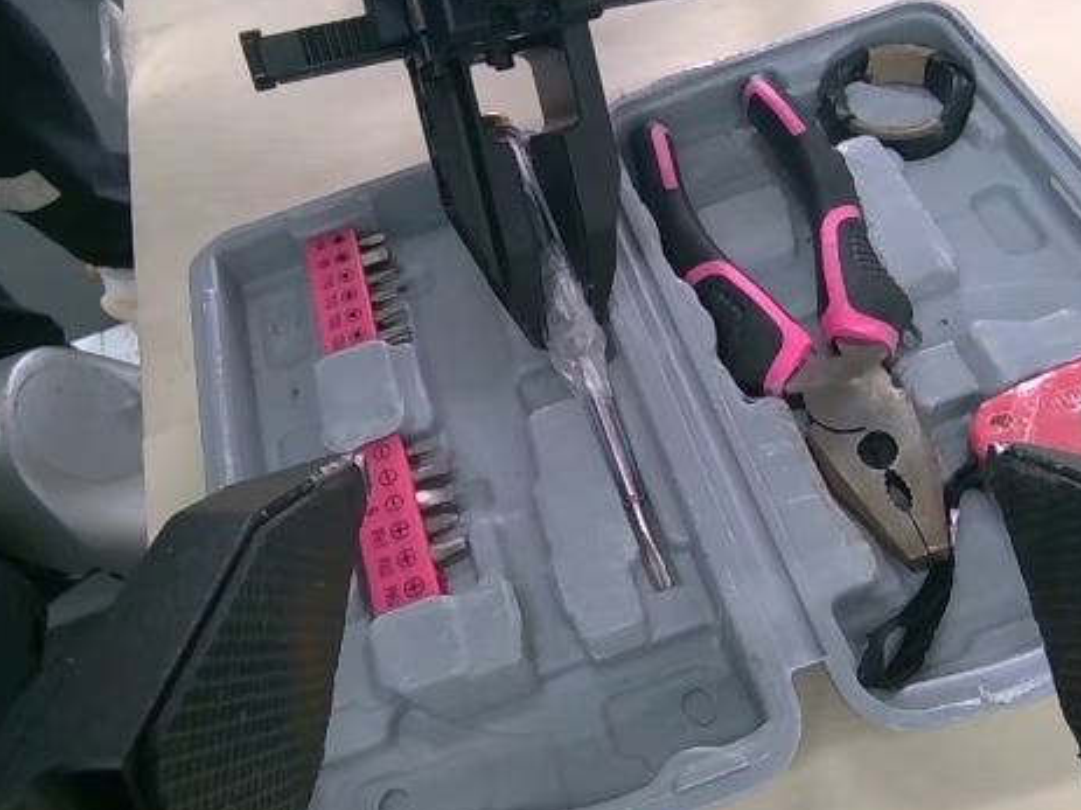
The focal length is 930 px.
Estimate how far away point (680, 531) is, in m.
0.216
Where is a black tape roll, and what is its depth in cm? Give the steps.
Pixel: (900, 64)
Edges: (823, 80), (968, 115)
Span in the image = sqrt((968 - 823)**2 + (115 - 80)**2) = 149 px
Physical span ~ 4.4 cm
Distance = focal length * physical span / span in the image = 930 * 4.4 / 149 = 27.5 cm
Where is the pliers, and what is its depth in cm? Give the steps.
Pixel: (874, 449)
Edges: (729, 373), (902, 292)
Span in the image = sqrt((902 - 729)**2 + (373 - 292)**2) = 191 px
Physical span ~ 4.8 cm
Distance = focal length * physical span / span in the image = 930 * 4.8 / 191 = 23.4 cm
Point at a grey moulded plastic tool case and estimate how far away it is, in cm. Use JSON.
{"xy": [547, 713], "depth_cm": 20.4}
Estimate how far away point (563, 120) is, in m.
0.234
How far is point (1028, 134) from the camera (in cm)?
25.9
